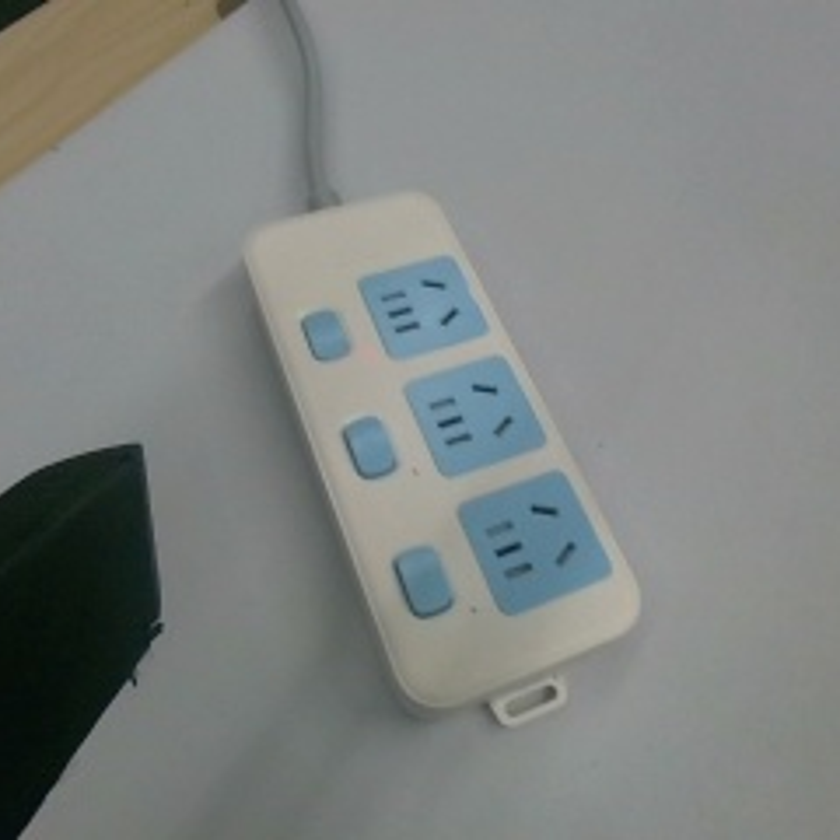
Q1. What 3D move in camera directions (left/right, up/down, forward/back) takes the power strip near x=488, y=558 to the position of the blue button near x=418, y=568? Roughly is fine.
A1. Left: 19 millimeters, down: 2 millimeters, back: 4 millimeters

Q2. Is the power strip over 100 millimeters across?
[A] No
[B] Yes
A2. [A]

